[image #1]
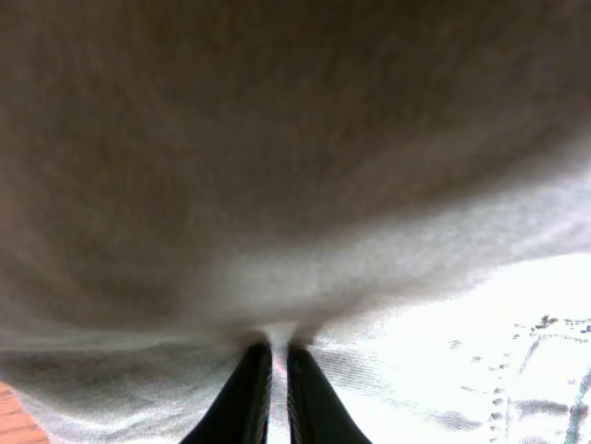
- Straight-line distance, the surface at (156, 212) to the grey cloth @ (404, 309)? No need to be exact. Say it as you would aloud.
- six centimetres
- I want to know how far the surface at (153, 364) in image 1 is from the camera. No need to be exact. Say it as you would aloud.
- ten centimetres
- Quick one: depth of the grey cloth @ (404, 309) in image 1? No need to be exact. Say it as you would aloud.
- ten centimetres
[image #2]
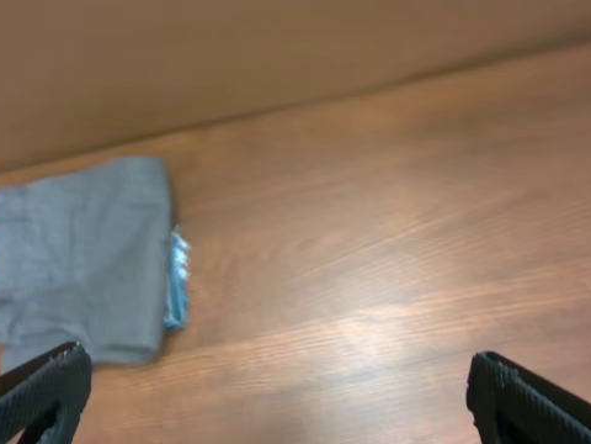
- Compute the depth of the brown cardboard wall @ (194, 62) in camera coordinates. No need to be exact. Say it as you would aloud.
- fifty-seven centimetres
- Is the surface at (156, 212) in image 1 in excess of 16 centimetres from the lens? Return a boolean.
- false
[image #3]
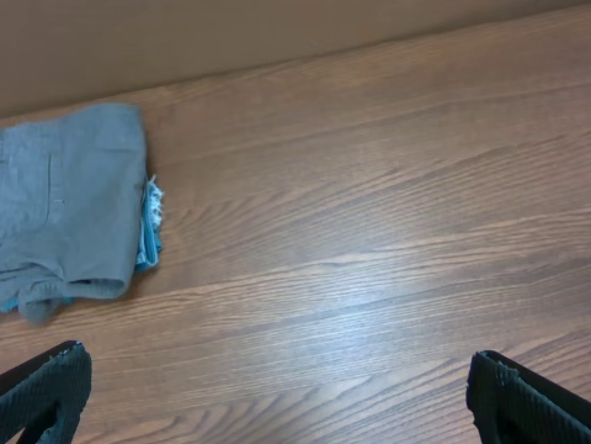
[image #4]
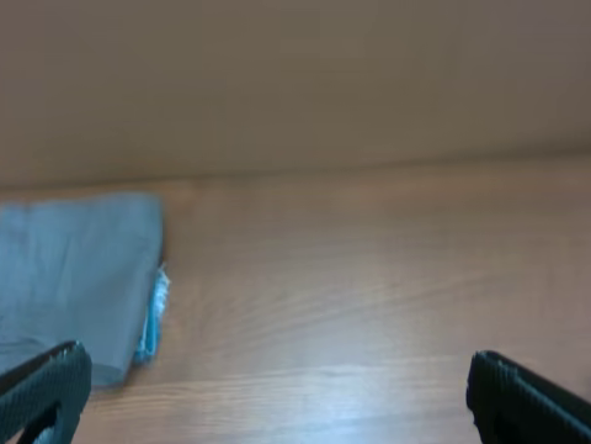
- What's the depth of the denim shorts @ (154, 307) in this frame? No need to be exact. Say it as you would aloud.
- fifty-eight centimetres
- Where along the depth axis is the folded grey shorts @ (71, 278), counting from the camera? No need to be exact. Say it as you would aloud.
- fifty-seven centimetres
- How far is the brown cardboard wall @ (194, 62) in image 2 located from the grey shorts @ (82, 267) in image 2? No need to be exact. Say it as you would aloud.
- thirty-three centimetres
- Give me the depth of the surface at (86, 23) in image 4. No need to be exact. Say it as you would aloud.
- forty-nine centimetres
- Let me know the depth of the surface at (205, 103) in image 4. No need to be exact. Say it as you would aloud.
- sixty-one centimetres
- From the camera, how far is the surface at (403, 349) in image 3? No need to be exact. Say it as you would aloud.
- fifty-two centimetres
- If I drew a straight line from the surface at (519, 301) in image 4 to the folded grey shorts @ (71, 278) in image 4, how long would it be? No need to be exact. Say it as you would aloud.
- sixty-nine centimetres
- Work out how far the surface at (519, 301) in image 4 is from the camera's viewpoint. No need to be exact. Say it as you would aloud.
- sixty-five centimetres
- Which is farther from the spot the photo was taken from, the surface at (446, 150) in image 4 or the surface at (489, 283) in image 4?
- the surface at (446, 150) in image 4
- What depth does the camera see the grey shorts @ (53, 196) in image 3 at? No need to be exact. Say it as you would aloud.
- fifty-five centimetres
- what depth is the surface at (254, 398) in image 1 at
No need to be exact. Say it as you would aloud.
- eight centimetres
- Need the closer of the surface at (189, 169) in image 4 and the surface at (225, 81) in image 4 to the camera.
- the surface at (225, 81) in image 4
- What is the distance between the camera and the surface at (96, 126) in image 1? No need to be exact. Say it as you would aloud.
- six centimetres
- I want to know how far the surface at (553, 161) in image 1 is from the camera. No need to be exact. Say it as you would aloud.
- eight centimetres
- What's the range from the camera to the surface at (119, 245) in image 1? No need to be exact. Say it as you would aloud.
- eight centimetres
